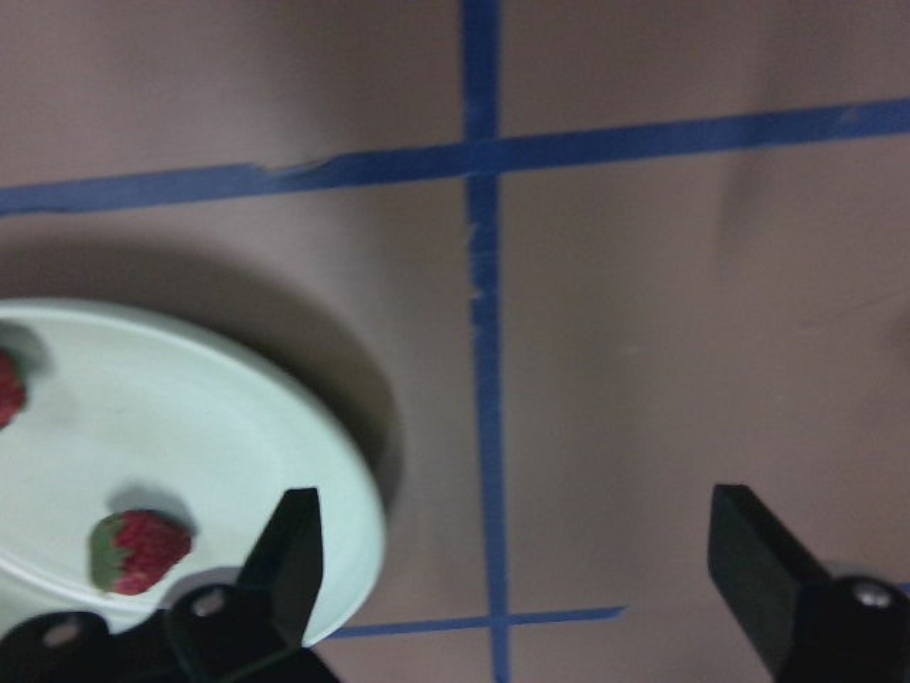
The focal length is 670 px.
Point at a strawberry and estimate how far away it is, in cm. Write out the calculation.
Position in the image: (134, 544)
Opposite edges: (140, 510), (140, 592)
Size in the image = 592 - 510 = 82 px
True size ≈ 3.3 cm
Distance = focal length × true size / size in the image = 670 × 3.3 / 82 = 27.0 cm
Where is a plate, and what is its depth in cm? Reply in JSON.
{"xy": [150, 411], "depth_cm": 22.9}
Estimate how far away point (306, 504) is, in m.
0.133
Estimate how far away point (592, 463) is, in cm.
26.1
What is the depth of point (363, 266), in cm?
20.3
